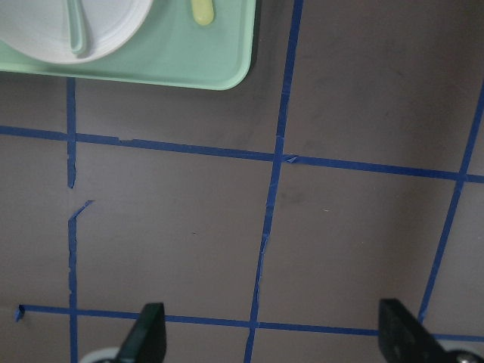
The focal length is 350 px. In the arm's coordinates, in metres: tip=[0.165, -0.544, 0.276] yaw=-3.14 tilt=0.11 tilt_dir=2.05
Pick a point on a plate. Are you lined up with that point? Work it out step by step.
Plate: pixel (34, 26)
Spot straight below the gripper: (243, 184)
Gap right in the picture ~ -0.220 m
Gap up in the picture ~ 0.184 m
Picture right, in the arm's axes = (cos(yaw), sin(yaw)) = (cos(-3.14), sin(-3.14)) = (-1.000, -0.002)
Picture up, in the arm's axes = (-sin(yaw), cos(yaw)) = (0.002, -1.000)
Move = gap right * picture right + gap up * picture up = -0.220 * (-1.000, -0.002) + 0.184 * (0.002, -1.000) = (0.220, -0.184) m
Goal = tip + move = (0.165, -0.544) + (0.220, -0.184) = (0.385, -0.728) m
Distance to move = sqrt(0.220**2 + (-0.184)**2) = 0.287 m
Lined up (within 0.02 m)? 0.287 >= 0.02, so no
